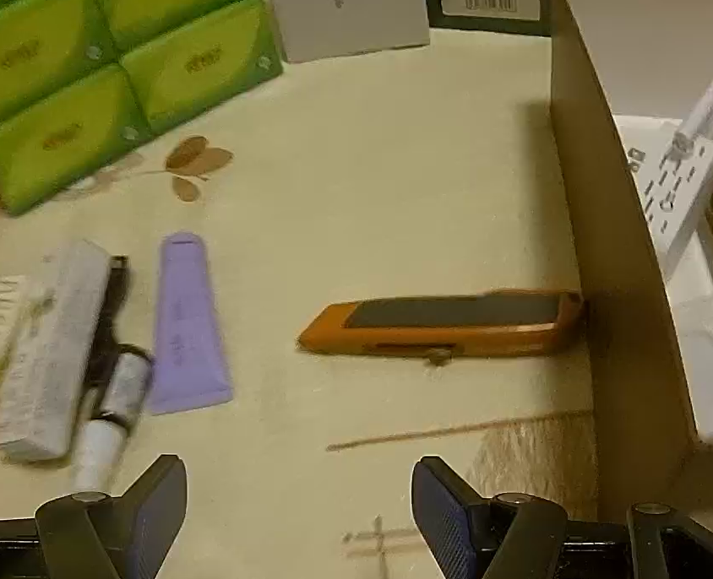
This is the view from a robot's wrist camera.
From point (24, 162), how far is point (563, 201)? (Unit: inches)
The distance of point (24, 162) from point (563, 201) is about 15.5 in.
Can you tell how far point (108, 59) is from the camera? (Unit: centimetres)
The distance between the lens and point (108, 59) is 43.7 cm.
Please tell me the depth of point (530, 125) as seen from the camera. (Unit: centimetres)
The range from the camera to point (530, 125) is 44.2 cm.
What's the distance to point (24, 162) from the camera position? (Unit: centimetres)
From the viewpoint of this photo, point (24, 162) is 43.9 cm away.
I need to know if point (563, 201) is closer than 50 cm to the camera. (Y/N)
Y
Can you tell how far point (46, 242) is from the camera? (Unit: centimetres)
Point (46, 242) sits 43.0 cm from the camera.
